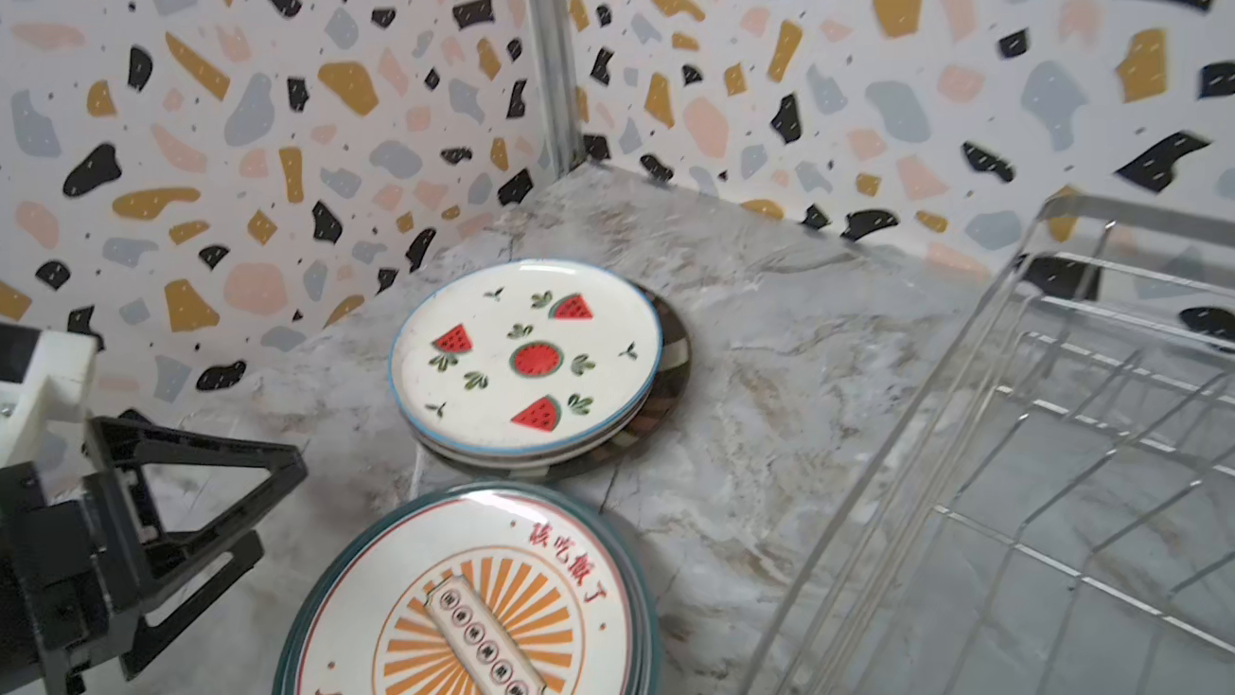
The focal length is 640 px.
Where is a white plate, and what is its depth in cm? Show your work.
Pixel: (525, 358)
Edges: (390, 373), (660, 344)
Size in the image = sqrt((660 - 390)^2 + (373 - 344)^2) = 272 px
True size: about 20.3 cm
Distance = focal length * true size / size in the image = 640 * 20.3 / 272 = 47.8 cm
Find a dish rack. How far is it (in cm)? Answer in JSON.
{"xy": [1137, 567], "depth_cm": 33.7}
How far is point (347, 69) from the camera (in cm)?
61.6
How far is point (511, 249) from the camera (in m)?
0.667
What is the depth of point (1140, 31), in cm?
40.1
